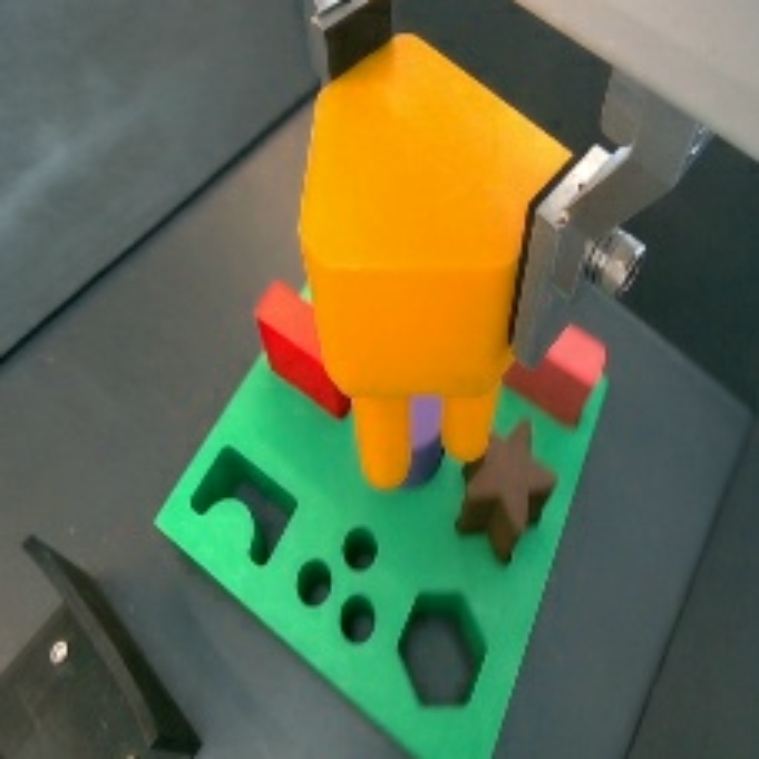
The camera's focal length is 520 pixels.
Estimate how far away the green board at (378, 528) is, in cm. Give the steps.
Actual size ≈ 23.8 cm
Edge pixels: (187, 469), (544, 581)
Apparent size = √((544 - 187)² + (581 - 469)²) = 374 px
Depth = focal length · actual size / apparent size = 520 · 23.8 / 374 = 33.1 cm
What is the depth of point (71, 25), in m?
0.440
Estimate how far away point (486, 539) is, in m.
0.335
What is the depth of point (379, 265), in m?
0.111
